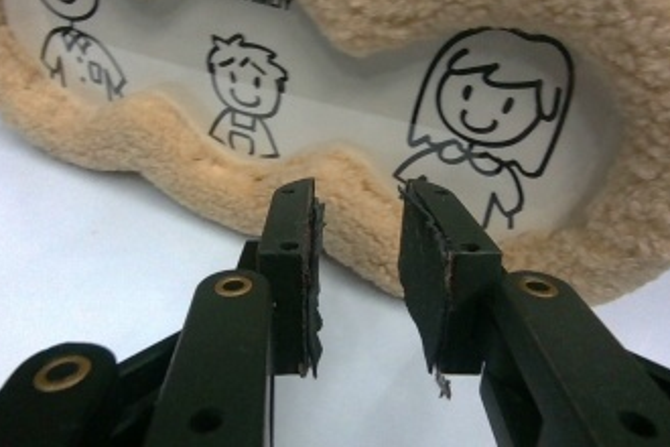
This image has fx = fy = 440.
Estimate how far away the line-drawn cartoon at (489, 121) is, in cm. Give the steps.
True span ≈ 4.4 cm
Edges: (419, 97), (555, 145)
Apparent span = √((555 − 419)² + (145 − 97)²) = 144 px
Depth = focal length × true span ÷ apparent span = 440 × 4.4 ÷ 144 = 13.4 cm
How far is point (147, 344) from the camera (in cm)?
15.9
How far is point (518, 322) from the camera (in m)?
0.067
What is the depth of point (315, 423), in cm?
14.3
